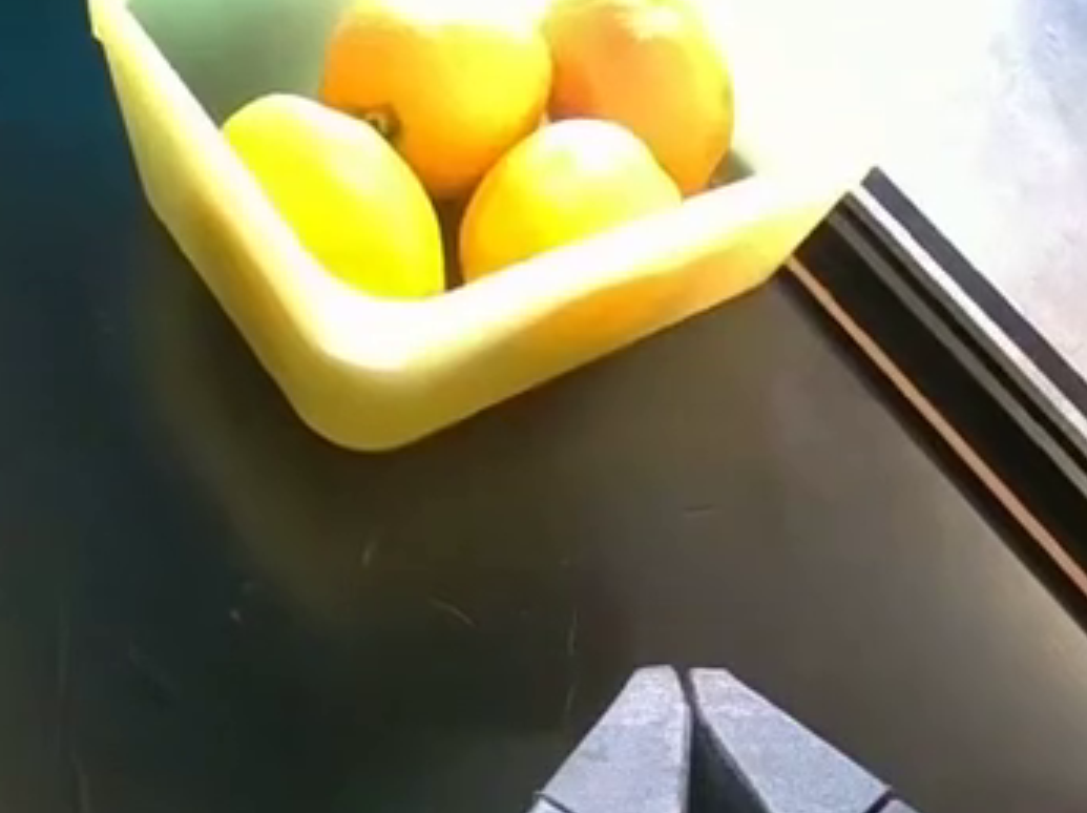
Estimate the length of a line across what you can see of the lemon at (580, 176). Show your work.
Physical size ≈ 5.0 cm
Endpoints: (465, 219), (646, 153)
Apparent size = √((646 − 465)² + (219 − 153)²) = 193 px
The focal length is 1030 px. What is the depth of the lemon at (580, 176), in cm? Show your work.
Distance = focal length × physical size ÷ apparent size = 1030 × 5.0 ÷ 193 = 26.7 cm
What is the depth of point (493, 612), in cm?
25.1
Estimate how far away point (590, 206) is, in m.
0.26
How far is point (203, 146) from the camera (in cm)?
21.6
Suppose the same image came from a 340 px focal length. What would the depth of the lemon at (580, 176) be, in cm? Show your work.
Distance = focal length × physical size ÷ apparent size = 340 × 5.0 ÷ 193 = 8.8 cm
